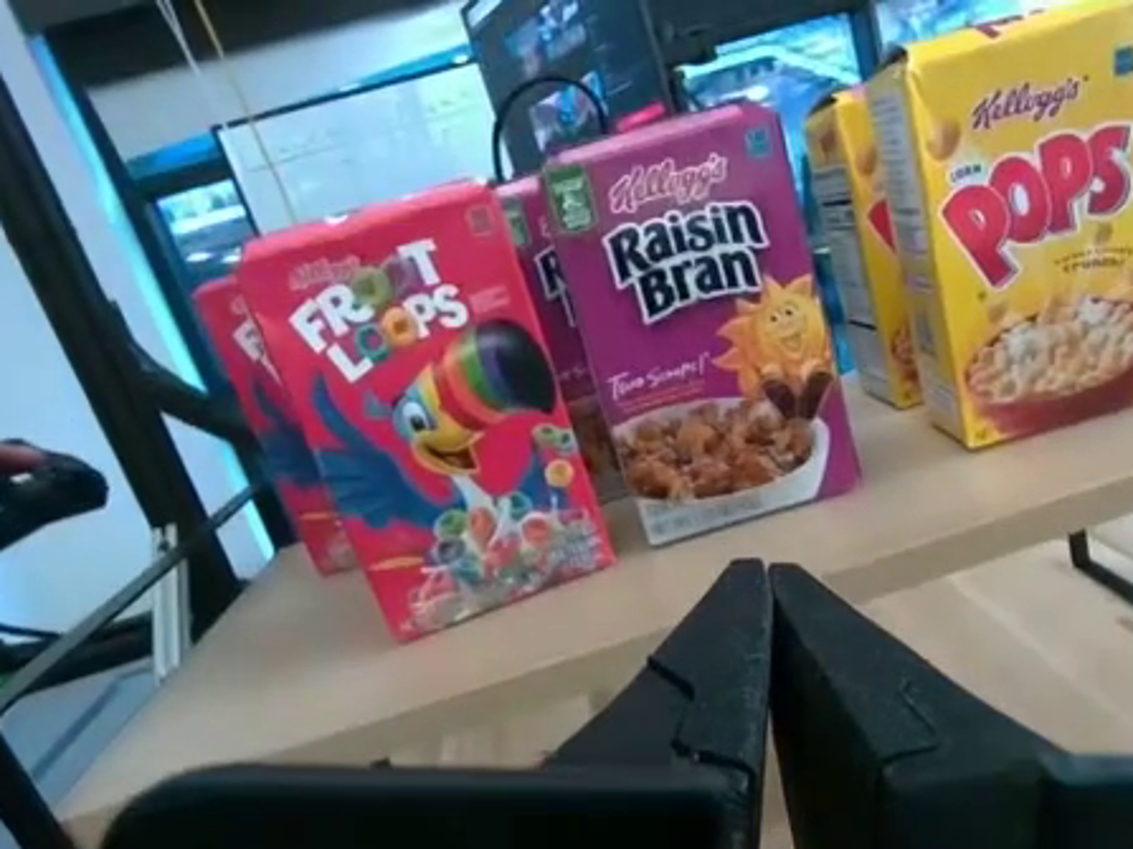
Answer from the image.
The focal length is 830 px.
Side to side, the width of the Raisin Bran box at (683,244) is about 3 inches.
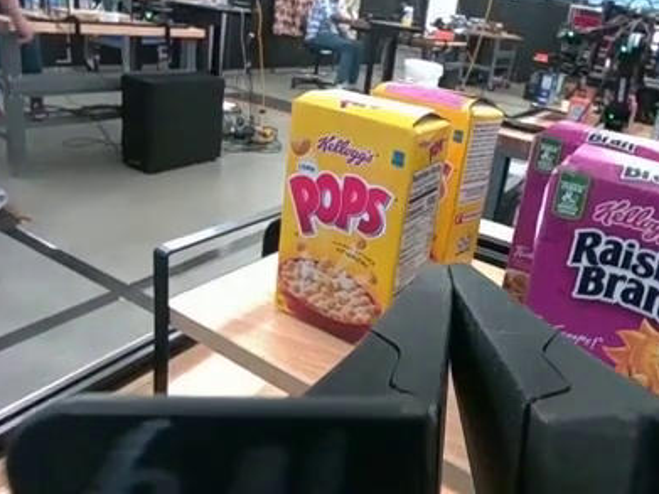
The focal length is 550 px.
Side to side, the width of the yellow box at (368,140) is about 3 inches.
